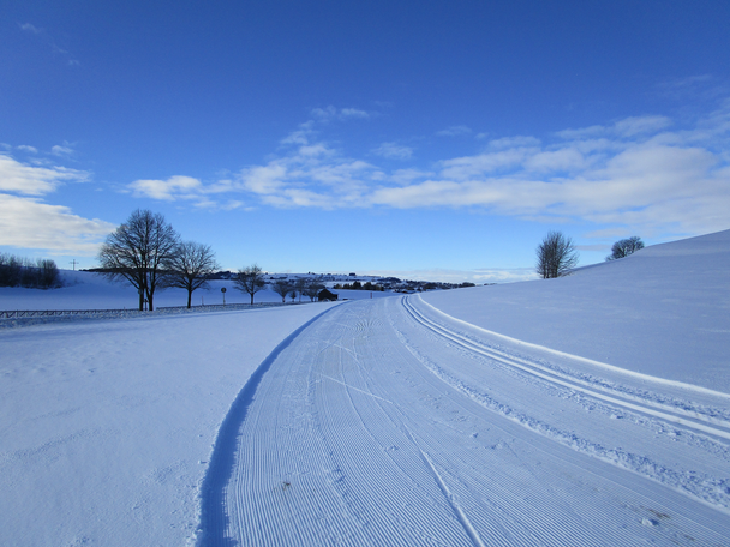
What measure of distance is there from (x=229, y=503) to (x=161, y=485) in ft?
2.30

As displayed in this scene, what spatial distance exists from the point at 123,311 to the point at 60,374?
79.4 feet

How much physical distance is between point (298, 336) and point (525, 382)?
24.7ft

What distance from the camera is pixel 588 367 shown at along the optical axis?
251 inches

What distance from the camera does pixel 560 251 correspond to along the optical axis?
54688mm

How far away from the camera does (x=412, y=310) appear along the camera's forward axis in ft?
62.0

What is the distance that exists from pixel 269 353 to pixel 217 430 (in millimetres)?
4565

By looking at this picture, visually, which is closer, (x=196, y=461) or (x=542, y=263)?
(x=196, y=461)

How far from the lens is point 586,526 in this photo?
259 centimetres

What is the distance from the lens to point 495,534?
2502 millimetres

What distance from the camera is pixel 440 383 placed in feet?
19.5

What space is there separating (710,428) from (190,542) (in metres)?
5.53

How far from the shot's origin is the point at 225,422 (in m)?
4.45

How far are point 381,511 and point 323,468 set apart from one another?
2.72 feet

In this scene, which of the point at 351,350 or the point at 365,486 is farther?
the point at 351,350

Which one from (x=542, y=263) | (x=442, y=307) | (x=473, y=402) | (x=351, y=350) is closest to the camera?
(x=473, y=402)

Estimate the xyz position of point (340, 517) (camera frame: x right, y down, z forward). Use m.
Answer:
(-0.20, 1.95, 2.71)

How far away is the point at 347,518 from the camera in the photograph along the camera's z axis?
8.86 ft

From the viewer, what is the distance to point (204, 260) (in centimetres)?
3778

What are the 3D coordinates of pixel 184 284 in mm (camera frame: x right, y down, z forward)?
(-19508, 1231, 36562)

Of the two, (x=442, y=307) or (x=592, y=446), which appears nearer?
(x=592, y=446)

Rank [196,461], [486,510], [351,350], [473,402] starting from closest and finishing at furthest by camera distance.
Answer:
[486,510], [196,461], [473,402], [351,350]

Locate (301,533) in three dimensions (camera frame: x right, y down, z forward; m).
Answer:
(-0.48, 1.96, 2.56)
